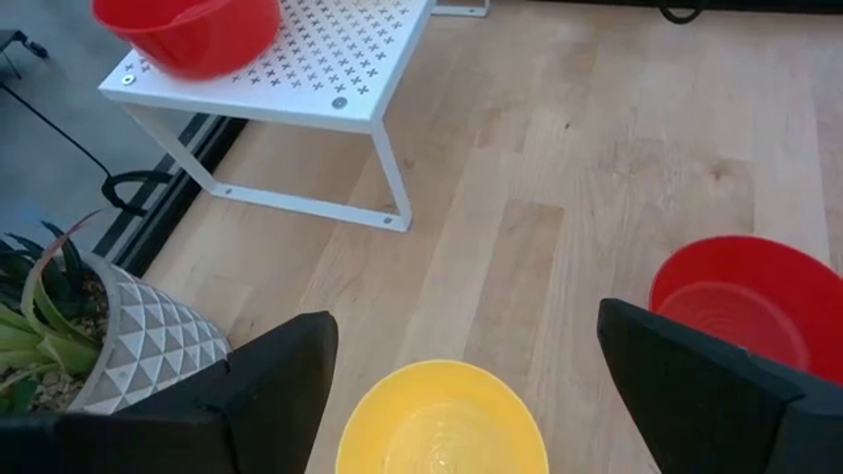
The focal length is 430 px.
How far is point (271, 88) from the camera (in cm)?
27.5
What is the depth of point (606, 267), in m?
0.324
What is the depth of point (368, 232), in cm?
37.3
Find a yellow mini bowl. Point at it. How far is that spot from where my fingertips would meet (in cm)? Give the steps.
Where the fingertips would meet: at (464, 316), depth ≈ 11.0 cm
Yellow mini bowl: at (441, 424), depth ≈ 28.1 cm
Ahead = object depth - fingertip depth = 28.1 - 11.0 = 17.1 cm
Right of the fingertips ≈ 0.1 cm
Down from the fingertips ≈ 10.2 cm
Total distance = √(ahead² + right² + down²) = √(17.1² + 0.1² + 10.2²) = 19.9 cm
